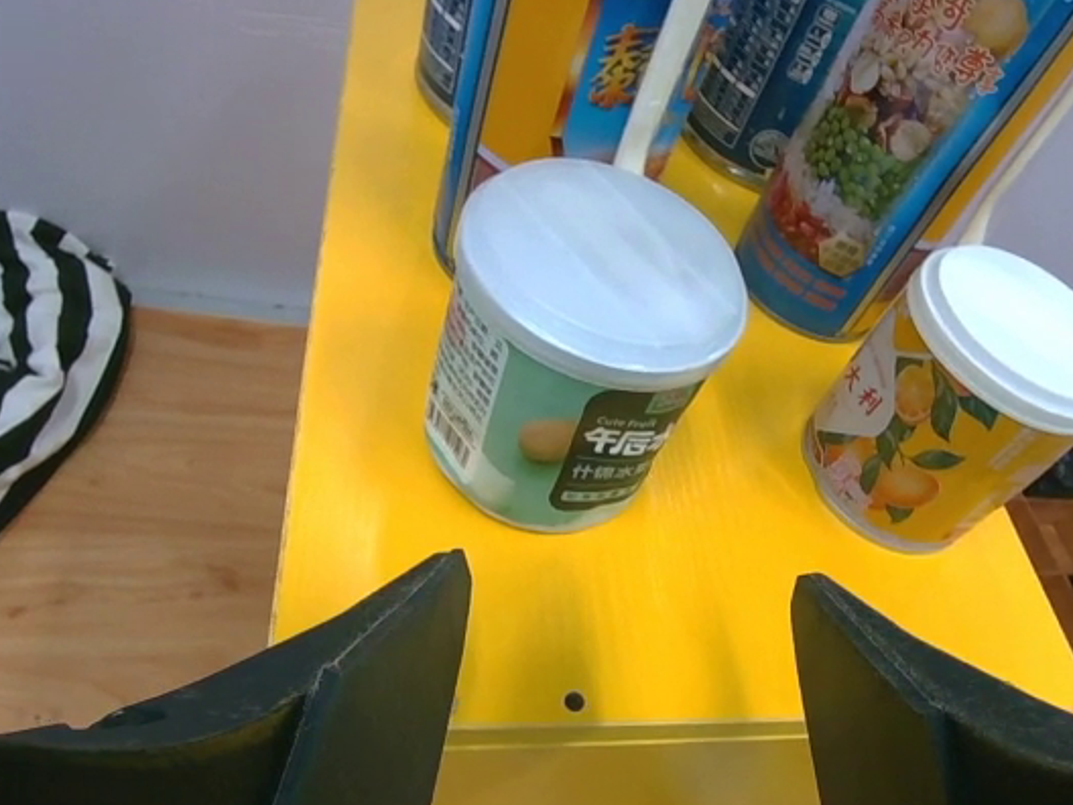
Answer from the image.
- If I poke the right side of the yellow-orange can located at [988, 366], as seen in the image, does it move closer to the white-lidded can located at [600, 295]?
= yes
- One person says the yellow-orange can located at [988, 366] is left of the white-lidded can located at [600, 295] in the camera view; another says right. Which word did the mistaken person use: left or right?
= left
